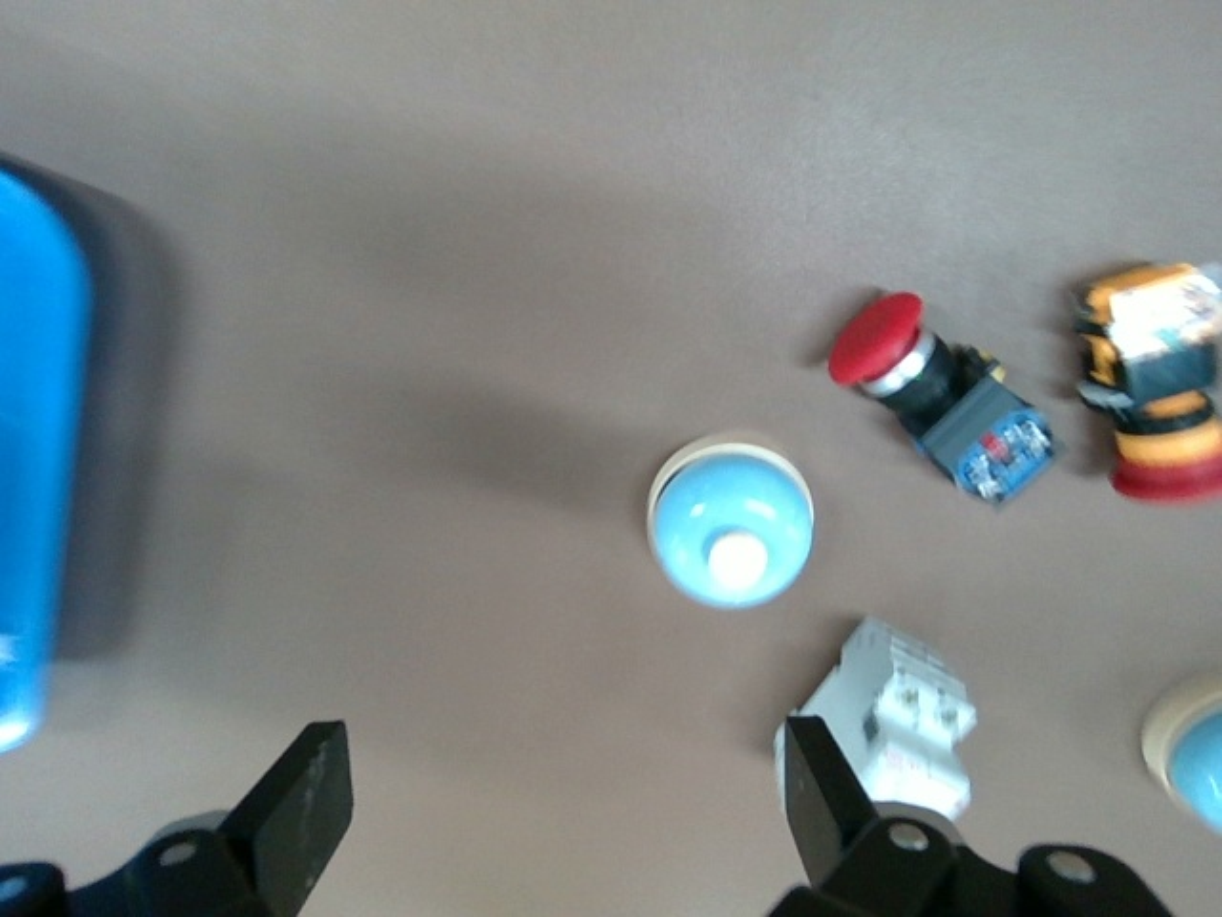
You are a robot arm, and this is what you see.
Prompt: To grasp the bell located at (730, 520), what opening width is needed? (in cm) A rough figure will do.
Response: Looks like 6 centimeters.

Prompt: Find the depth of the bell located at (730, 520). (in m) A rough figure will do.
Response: I'd estimate 0.26 meters.

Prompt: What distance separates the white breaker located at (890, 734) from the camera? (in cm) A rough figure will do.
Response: Around 26 centimeters.

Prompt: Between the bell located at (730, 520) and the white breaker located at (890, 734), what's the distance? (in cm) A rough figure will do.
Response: approx 10 centimeters

